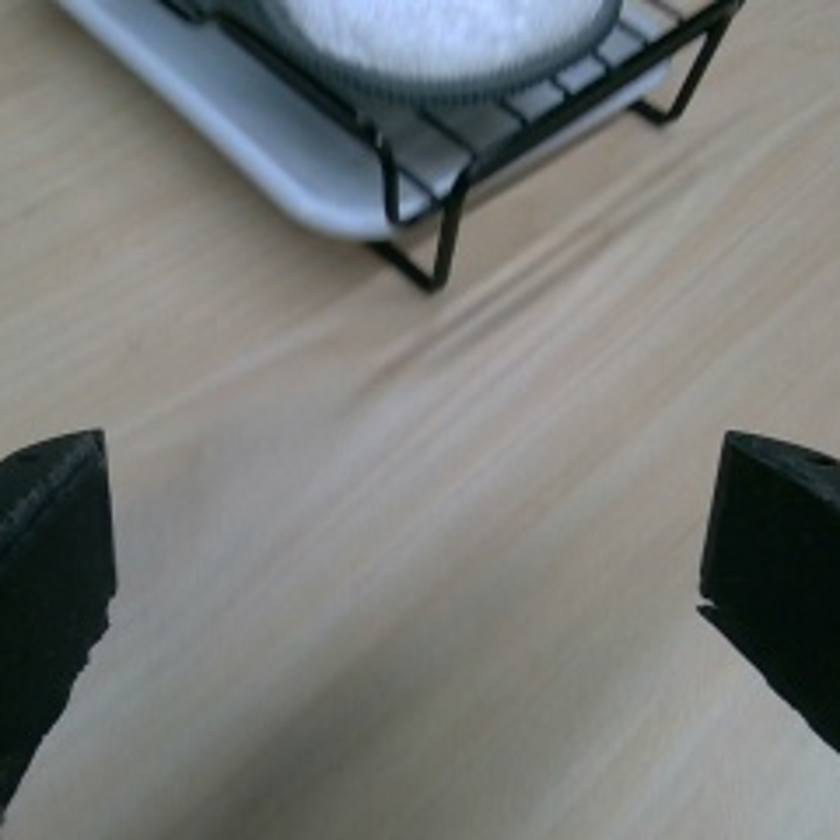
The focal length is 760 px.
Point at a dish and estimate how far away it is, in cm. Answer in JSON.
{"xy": [439, 36], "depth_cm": 17.9}
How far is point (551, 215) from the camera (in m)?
0.221
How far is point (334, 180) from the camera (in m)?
0.184
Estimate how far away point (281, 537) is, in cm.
17.0
